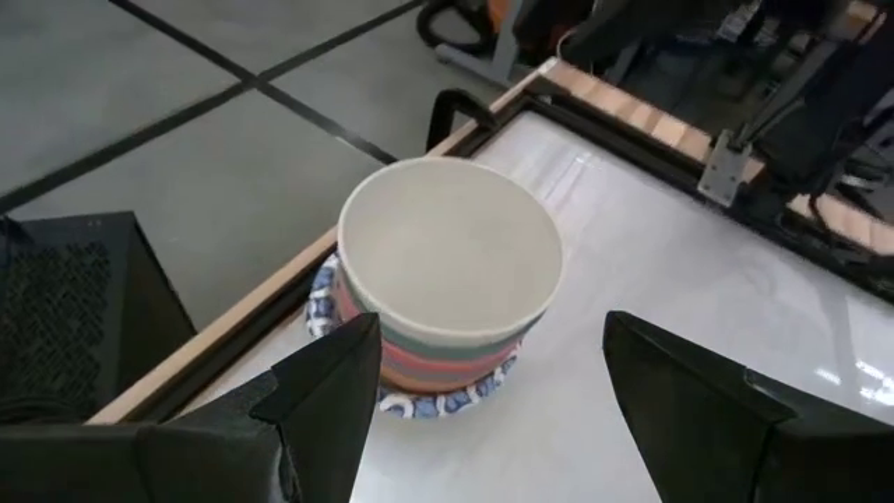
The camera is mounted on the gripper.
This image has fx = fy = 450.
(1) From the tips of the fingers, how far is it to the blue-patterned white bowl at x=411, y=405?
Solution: 25.8 centimeters
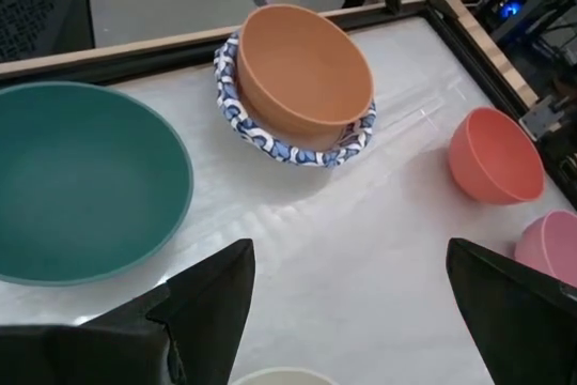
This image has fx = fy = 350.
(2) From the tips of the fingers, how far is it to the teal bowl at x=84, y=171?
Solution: 28.4 centimeters
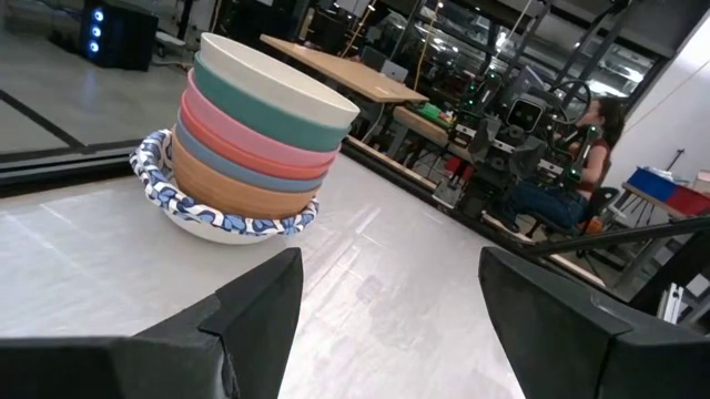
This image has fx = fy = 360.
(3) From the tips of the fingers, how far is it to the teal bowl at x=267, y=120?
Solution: 21.4 centimeters
